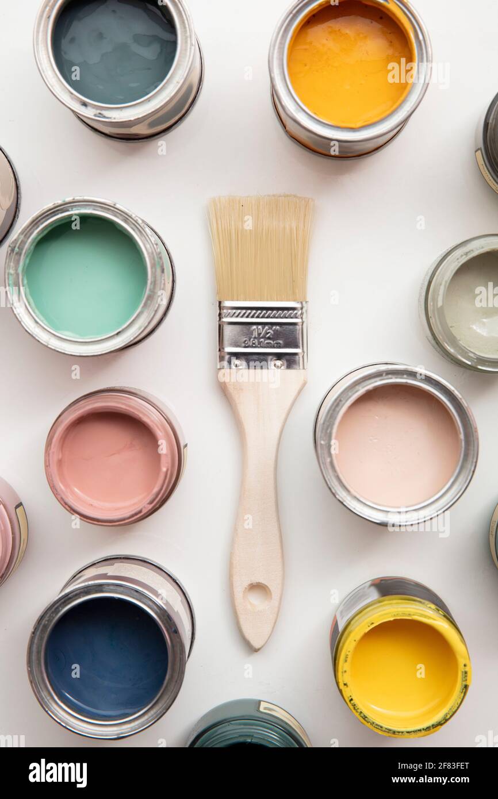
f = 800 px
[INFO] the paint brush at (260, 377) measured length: 0.189 metres
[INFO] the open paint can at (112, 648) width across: 0.062 metres
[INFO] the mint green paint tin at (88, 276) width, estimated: 0.068 metres
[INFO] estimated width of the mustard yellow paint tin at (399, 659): 0.053 metres
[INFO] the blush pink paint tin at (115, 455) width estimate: 0.055 metres
